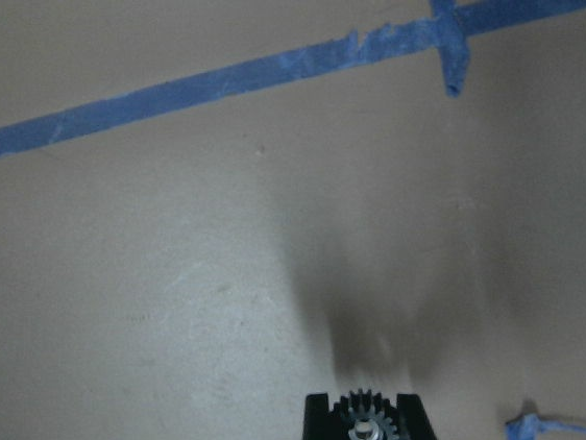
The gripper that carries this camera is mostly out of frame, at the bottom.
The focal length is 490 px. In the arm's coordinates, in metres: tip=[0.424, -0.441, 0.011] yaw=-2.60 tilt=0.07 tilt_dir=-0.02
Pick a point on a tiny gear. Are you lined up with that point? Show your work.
Tiny gear: at (369, 438)
Where the gripper would land: (362, 424)
Offset right in the image ≈ 0.002 m
Offset up in the image ≈ 0.001 m
Image right, in the arm's axes = (cos(yaw), sin(yaw)) = (cos(-2.60), sin(-2.60)) = (-0.857, -0.516)
Image up, in the arm's axes = (-sin(yaw), cos(yaw)) = (0.516, -0.857)
Move = offset right · image right + offset up · image up = 0.002 · (-0.857, -0.516) + 0.001 · (0.516, -0.857) = (-0.001, -0.002) m
Goal = tip + move = (0.424, -0.441) + (-0.001, -0.002) = (0.423, -0.443) m
Distance to move = √((-0.001)² + (-0.002)²) = 0.002 m
Lined up (within 0.02 m)? 0.002 < 0.02, so yes
